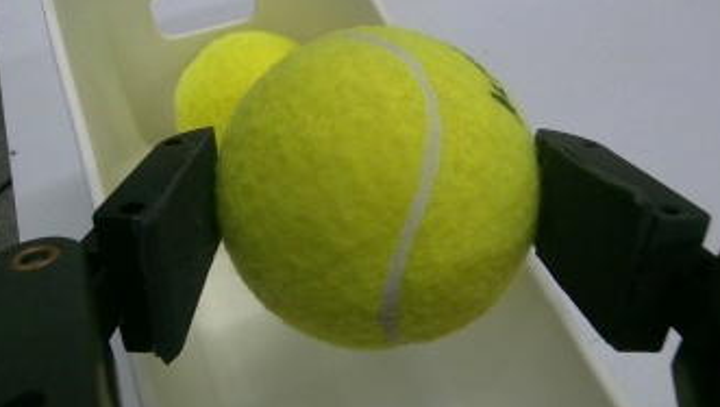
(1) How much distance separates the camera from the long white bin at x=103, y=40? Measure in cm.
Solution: about 17.2 centimeters
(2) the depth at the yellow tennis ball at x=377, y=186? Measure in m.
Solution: about 0.066 meters
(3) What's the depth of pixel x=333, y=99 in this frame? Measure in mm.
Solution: about 69 millimeters
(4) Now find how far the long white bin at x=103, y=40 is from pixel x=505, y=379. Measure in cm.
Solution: about 18.0 centimeters
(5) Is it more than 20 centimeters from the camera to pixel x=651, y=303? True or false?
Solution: false
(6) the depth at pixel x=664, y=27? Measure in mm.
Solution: about 303 millimeters
